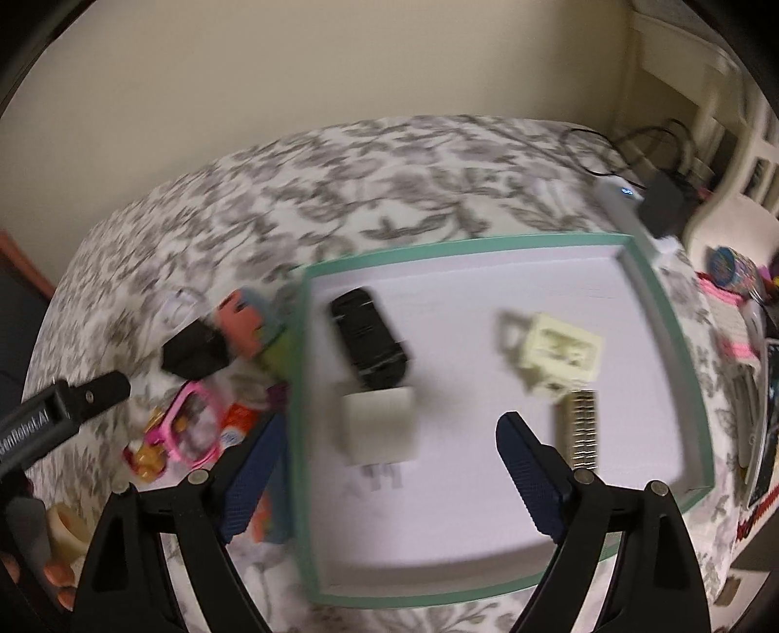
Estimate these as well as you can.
[request] Using depth, how far is the white cube near <380, 429> from the metallic comb-like strip near <582, 429>?
[reply] 122 millimetres
[request] 90 millimetres wide hole, the white cube near <380, 429> pass or not
Yes or no?
[reply] Yes
[request] What's the depth to the metallic comb-like strip near <582, 429>?
[reply] 147 millimetres
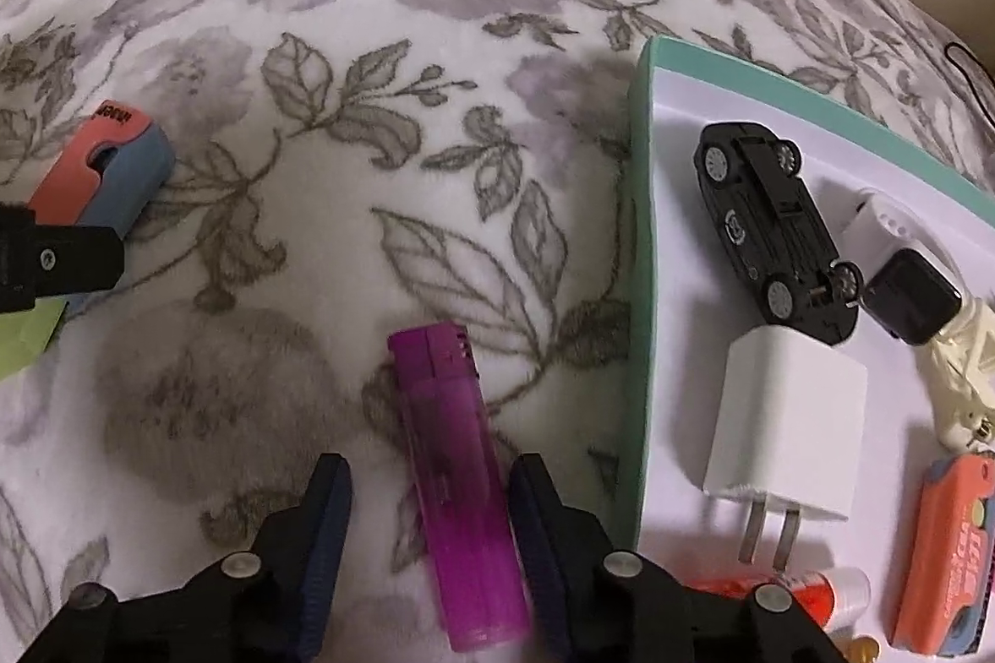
[request] What's the depth to the purple lighter near <457, 491>?
[reply] 115 millimetres
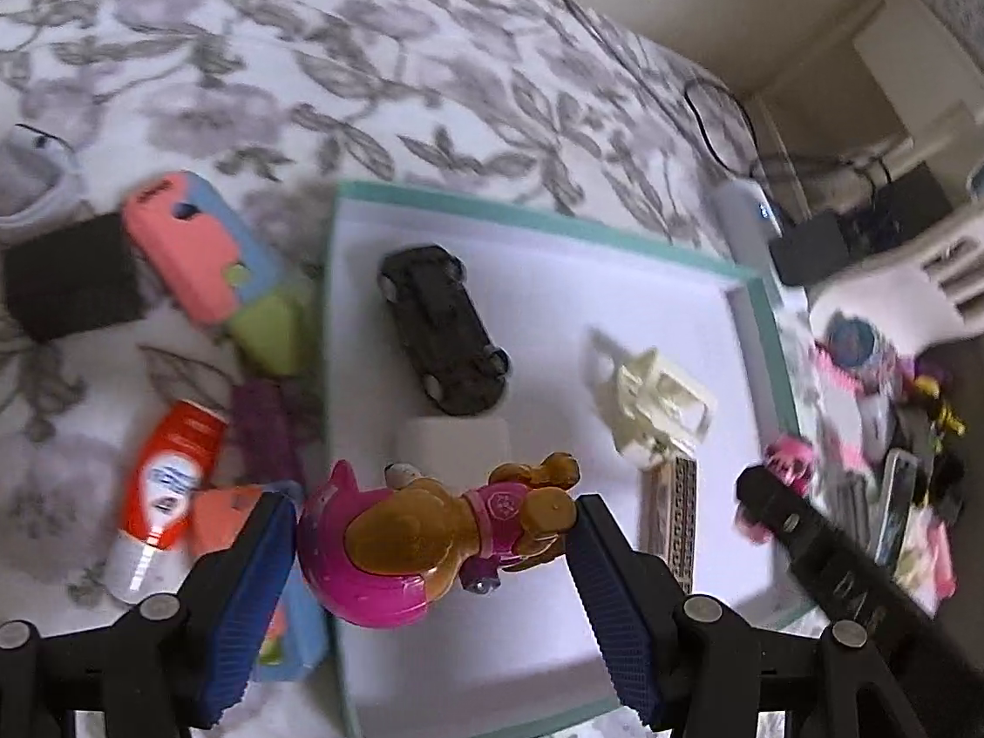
[request] What's the depth to the white roll near <15, 179>?
[reply] 184 millimetres
